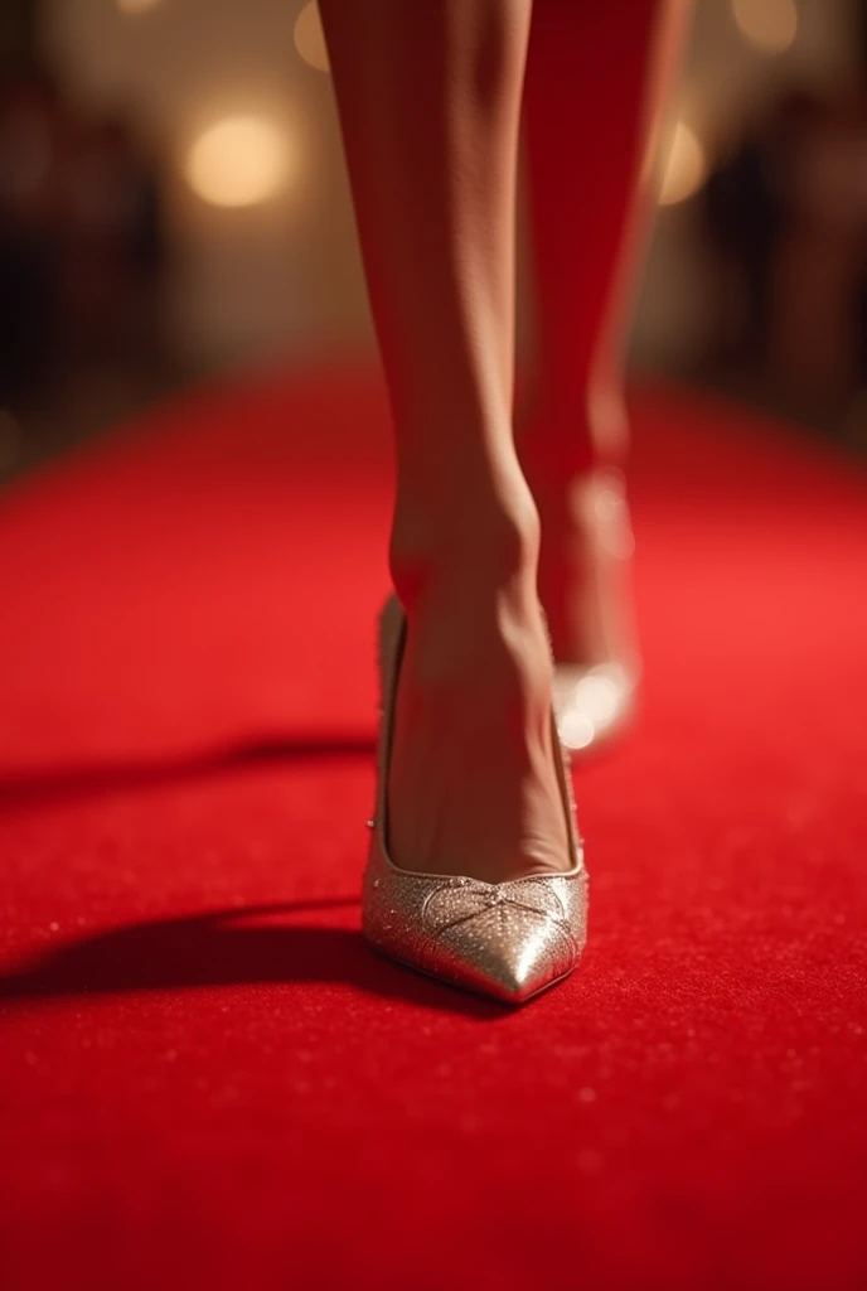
<question>Please work out how wide the silver glitter high heel shoe at (463, 905) is.</question>
<answer>8.2 cm</answer>
<question>Please tell me the depth of the silver glitter high heel shoe at (463, 905) as seen from the camera.</question>
<answer>78.0 cm</answer>
